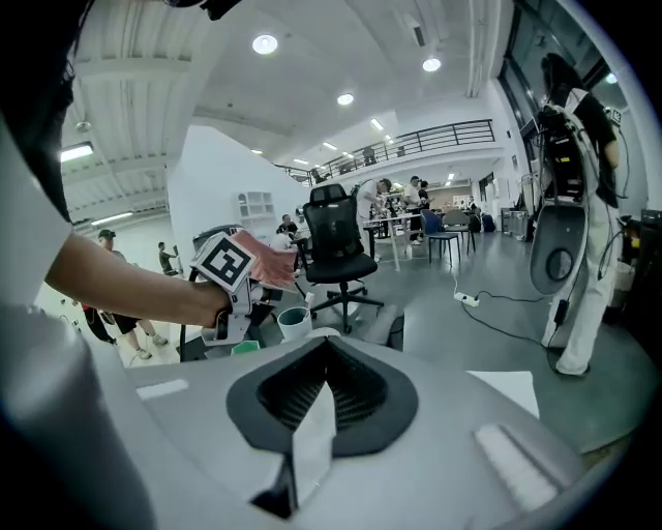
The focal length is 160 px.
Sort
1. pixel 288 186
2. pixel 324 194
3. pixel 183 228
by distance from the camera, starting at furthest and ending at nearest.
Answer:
pixel 288 186
pixel 183 228
pixel 324 194

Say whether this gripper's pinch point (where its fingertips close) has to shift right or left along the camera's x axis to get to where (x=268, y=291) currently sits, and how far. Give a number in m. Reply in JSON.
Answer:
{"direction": "left", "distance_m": 0.094}

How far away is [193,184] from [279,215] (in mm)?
2207

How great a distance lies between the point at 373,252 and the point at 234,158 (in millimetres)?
3776

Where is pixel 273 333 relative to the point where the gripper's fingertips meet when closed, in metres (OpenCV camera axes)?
(-0.457, 0.594, 1.132)

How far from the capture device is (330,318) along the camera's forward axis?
1.347m

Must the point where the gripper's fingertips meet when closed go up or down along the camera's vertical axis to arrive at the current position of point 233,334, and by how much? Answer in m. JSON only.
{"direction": "down", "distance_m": 0.067}

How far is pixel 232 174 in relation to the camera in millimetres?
2929

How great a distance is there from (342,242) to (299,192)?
4.052m

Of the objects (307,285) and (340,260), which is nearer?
(340,260)

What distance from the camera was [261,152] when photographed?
6.950 metres

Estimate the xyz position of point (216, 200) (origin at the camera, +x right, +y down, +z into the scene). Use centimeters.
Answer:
(-222.8, -118.2, 266.5)

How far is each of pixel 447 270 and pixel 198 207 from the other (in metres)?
4.146

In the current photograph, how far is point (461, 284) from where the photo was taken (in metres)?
1.361

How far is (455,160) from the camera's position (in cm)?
359.8

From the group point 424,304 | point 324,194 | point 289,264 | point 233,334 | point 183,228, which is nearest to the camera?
point 233,334

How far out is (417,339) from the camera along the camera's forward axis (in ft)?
2.935

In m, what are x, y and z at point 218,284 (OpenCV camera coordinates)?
(-0.149, 0.035, 0.189)

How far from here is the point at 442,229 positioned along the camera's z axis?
2.357 meters

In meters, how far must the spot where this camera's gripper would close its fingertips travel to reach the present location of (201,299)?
0.181

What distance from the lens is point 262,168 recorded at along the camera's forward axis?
359.4cm

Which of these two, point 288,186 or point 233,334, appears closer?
point 233,334

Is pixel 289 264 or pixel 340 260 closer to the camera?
pixel 340 260

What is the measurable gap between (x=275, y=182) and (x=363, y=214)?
2.827m

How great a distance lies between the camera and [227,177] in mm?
2824

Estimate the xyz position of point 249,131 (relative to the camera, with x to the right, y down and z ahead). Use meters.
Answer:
(-3.390, -5.557, 5.315)

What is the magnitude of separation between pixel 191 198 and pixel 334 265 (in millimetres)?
2921
